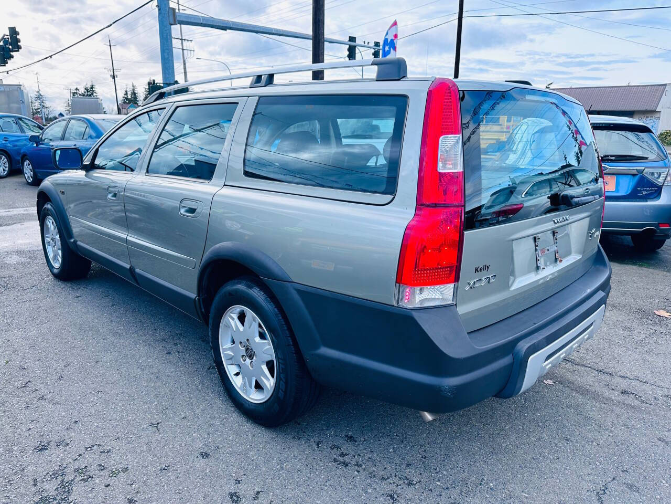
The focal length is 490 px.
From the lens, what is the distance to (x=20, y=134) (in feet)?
42.6

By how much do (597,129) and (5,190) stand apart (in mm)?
11732

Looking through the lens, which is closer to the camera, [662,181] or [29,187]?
[662,181]

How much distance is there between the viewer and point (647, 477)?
2254 millimetres

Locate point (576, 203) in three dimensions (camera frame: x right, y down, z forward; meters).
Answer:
(1.22, -0.24, 2.46)

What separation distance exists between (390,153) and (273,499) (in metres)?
1.56

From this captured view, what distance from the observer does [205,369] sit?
3227mm

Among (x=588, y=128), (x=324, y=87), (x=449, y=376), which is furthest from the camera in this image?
(x=588, y=128)

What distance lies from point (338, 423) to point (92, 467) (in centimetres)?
123

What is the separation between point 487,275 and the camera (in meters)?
2.04

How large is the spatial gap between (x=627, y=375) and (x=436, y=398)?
203 centimetres

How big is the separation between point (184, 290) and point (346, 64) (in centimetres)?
166

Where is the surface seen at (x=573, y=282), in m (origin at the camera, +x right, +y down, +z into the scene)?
(1.31, 0.17, 2.68)

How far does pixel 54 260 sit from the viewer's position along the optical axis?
4906 mm

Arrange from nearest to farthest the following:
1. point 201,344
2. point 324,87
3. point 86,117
point 324,87 → point 201,344 → point 86,117

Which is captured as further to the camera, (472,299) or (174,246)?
(174,246)

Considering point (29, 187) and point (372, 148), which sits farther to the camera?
point (29, 187)

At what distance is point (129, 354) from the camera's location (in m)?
3.41

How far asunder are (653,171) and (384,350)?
472cm

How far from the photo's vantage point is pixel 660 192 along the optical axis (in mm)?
5203

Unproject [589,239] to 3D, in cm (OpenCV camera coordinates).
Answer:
(145, -7, 279)

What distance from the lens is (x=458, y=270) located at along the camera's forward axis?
6.28ft

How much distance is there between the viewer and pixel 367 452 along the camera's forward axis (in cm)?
244
